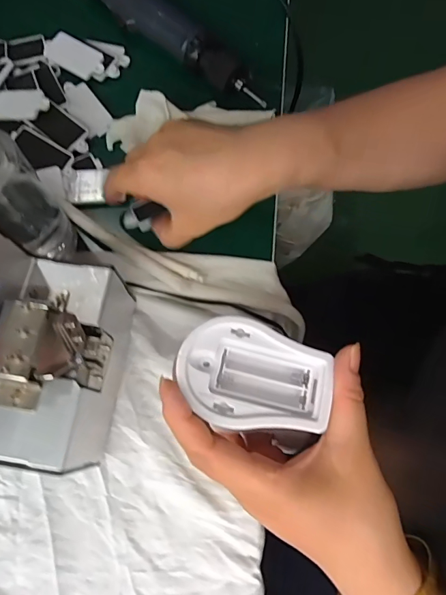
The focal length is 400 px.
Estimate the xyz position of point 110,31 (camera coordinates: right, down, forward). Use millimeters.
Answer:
(-118, -280, 409)

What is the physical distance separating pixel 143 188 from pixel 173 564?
261 millimetres

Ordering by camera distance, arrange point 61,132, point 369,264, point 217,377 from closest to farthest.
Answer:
point 217,377, point 61,132, point 369,264

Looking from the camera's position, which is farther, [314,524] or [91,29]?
[91,29]

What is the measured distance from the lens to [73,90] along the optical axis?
0.396 m

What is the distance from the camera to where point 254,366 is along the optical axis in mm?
252

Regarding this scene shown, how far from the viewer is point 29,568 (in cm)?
27.9

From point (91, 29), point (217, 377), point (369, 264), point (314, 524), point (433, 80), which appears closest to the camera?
point (314, 524)

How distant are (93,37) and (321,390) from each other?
42.7 centimetres

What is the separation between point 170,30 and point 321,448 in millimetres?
397

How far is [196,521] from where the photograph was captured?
28.9 centimetres

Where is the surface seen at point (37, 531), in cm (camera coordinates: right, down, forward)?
(-12.9, 16.2, 28.4)

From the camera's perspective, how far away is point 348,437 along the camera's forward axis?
0.224 m

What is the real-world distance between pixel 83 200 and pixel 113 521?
25.8 cm

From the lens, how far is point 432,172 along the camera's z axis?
318 mm

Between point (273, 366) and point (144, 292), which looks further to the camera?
point (144, 292)

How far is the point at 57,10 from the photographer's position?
0.431 metres

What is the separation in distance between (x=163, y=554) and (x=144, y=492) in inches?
1.61

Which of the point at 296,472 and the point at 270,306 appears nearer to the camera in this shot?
the point at 296,472

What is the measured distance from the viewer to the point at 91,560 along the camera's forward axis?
283mm

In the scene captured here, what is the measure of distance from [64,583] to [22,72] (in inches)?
17.51

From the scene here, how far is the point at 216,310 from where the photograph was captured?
1.093ft

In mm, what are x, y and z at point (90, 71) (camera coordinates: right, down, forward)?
(-135, -230, 398)
